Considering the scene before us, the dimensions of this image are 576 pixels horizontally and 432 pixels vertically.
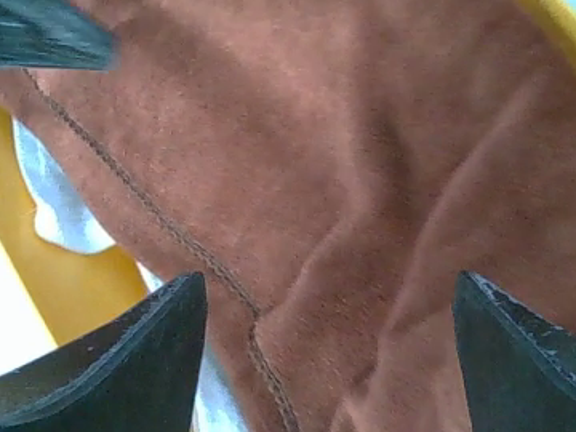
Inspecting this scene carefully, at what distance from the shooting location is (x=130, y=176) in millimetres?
276

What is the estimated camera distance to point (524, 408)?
9.4cm

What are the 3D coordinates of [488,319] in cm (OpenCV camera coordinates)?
(3.7, 1.9, 11.6)

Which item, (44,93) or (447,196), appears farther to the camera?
(44,93)

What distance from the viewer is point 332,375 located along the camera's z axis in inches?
9.31

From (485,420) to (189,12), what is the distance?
0.198 meters

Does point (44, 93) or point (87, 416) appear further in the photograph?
point (44, 93)

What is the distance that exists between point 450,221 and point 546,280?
0.037 metres

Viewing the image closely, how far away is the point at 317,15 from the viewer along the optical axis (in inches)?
9.17

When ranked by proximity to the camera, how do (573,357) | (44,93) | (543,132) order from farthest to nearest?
(44,93) → (543,132) → (573,357)

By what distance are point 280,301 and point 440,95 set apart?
10.1cm

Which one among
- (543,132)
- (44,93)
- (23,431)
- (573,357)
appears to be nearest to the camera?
(23,431)

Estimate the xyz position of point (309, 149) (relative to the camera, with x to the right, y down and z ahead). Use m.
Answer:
(0.009, -0.026, 0.246)

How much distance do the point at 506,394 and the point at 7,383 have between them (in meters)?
0.077

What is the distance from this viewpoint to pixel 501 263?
203 millimetres

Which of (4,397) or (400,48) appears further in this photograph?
(400,48)

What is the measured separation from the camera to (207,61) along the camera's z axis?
25.8 centimetres

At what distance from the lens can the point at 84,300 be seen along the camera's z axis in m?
0.282

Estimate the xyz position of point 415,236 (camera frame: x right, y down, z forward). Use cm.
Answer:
(4.6, 0.7, 22.5)

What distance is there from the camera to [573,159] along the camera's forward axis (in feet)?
0.633

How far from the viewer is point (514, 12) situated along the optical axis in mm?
200

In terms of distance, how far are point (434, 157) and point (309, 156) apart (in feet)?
0.164
